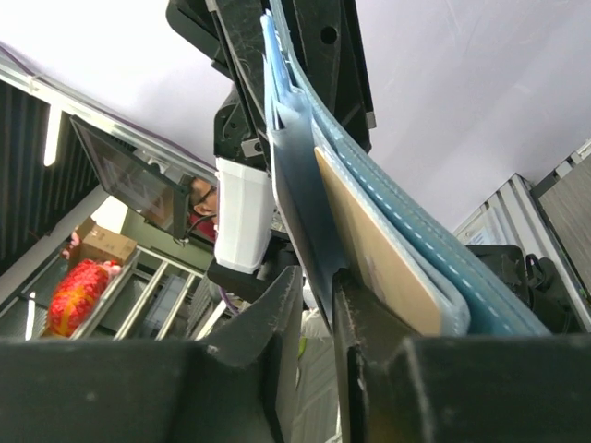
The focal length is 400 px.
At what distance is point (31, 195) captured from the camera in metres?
3.806

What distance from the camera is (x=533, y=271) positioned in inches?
20.11

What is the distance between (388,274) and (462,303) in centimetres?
2.2

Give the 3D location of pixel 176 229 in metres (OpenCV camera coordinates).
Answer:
(-0.237, 0.016, 0.820)

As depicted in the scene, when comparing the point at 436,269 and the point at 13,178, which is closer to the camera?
the point at 436,269

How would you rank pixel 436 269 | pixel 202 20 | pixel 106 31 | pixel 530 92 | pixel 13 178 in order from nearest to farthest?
pixel 436 269 → pixel 202 20 → pixel 530 92 → pixel 106 31 → pixel 13 178

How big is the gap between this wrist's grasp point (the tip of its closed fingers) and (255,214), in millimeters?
292

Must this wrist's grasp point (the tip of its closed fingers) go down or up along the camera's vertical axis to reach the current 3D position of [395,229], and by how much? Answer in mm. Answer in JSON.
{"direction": "up", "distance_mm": 18}

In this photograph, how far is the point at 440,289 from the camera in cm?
8.3

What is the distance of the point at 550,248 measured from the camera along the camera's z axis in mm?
528

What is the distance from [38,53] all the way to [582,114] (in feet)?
2.929

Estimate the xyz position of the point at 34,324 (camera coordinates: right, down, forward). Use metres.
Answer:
(-2.448, 0.972, 3.891)

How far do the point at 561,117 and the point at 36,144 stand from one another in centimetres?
393.4

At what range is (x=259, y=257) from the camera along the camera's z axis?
1.579 feet

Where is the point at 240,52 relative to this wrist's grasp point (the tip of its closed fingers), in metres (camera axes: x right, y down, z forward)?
(-0.033, -0.101, 0.044)

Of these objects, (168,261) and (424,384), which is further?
(168,261)

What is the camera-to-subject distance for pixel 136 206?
85.6 cm

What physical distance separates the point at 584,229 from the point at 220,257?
46.6 centimetres

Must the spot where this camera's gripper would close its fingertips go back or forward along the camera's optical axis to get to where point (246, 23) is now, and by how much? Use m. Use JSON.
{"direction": "forward", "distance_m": 0.039}

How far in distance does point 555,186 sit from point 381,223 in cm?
61.2

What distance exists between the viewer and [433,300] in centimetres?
8.0

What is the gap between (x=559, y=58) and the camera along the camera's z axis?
0.564m

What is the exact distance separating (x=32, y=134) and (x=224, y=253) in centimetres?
365.8

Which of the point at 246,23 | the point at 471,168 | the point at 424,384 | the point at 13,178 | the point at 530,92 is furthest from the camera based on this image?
the point at 13,178

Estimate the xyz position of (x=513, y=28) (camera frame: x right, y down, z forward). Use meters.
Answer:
(0.313, -0.278, 0.551)

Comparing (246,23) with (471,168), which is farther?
(471,168)

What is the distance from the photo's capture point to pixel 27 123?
3.276 metres
